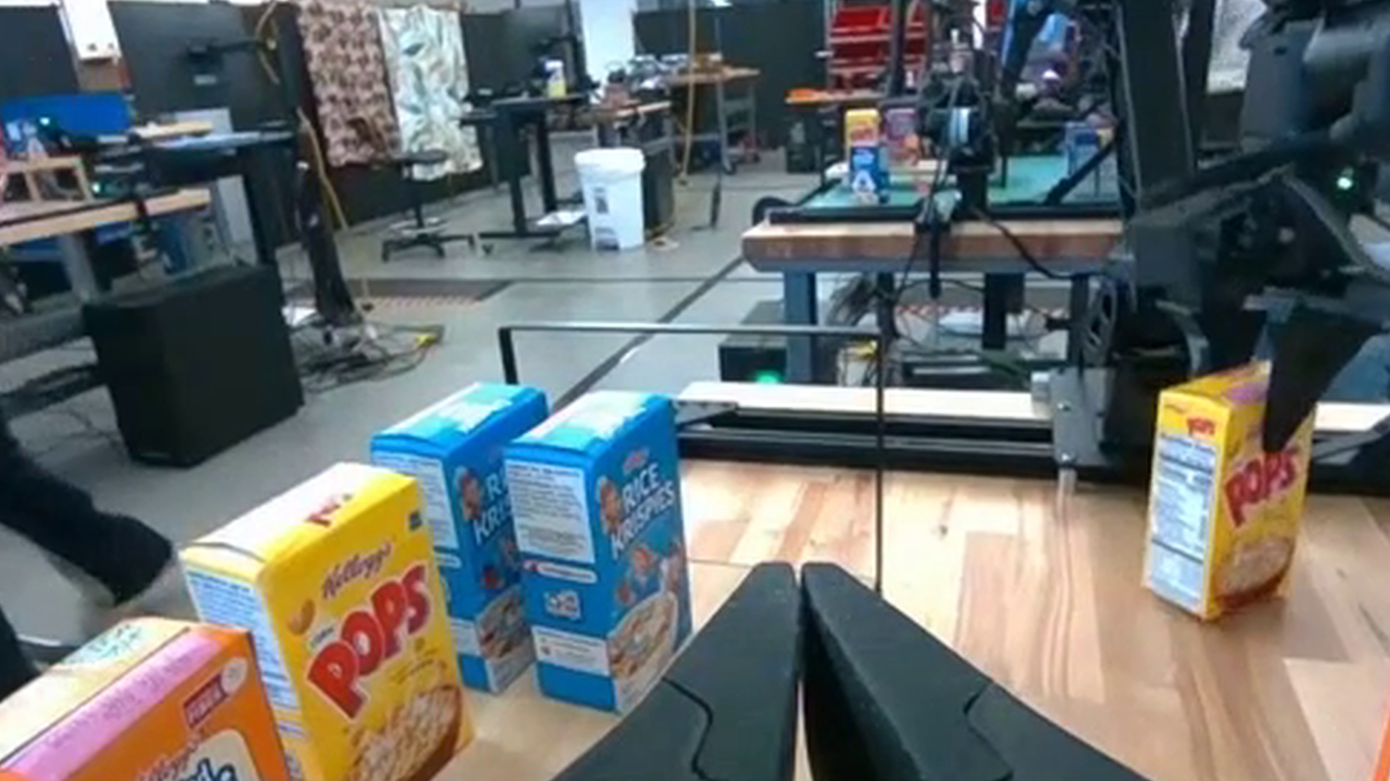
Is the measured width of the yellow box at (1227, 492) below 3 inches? nope
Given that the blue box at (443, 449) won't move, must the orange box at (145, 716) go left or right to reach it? right
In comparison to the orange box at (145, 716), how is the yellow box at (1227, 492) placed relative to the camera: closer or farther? farther
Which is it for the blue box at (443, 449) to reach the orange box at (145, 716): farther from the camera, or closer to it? closer
